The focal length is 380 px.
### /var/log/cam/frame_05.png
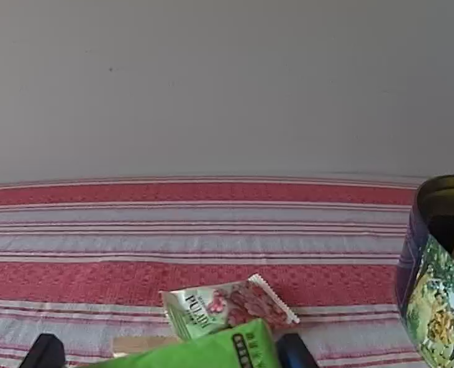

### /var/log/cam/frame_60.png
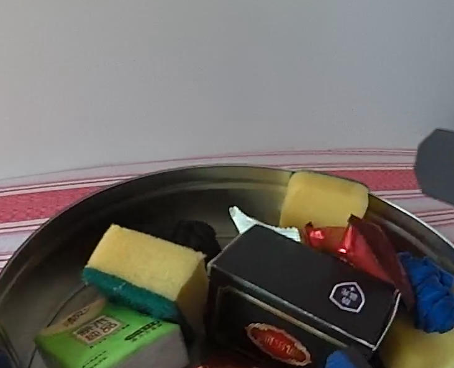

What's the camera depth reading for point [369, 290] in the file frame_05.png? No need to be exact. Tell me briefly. Roughly 258 millimetres.
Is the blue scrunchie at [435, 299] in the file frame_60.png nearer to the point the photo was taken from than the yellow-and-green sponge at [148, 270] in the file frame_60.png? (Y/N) N
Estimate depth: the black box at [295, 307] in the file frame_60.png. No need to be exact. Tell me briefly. Looks like 160 millimetres.
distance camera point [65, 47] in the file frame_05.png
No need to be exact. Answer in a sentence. It's roughly 376 millimetres from the lens.
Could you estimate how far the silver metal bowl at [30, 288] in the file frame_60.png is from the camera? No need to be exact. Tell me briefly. Roughly 169 millimetres.
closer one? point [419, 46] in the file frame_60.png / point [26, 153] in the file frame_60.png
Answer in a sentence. Point [26, 153] in the file frame_60.png is closer to the camera.
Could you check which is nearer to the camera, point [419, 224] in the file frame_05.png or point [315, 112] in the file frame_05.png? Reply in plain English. Point [419, 224] in the file frame_05.png, by the look of it.
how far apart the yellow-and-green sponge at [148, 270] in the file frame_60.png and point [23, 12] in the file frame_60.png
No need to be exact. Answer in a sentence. It comes to 286 millimetres.
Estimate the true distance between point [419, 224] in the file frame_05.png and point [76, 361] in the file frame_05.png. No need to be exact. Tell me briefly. Best guess: 223 millimetres.
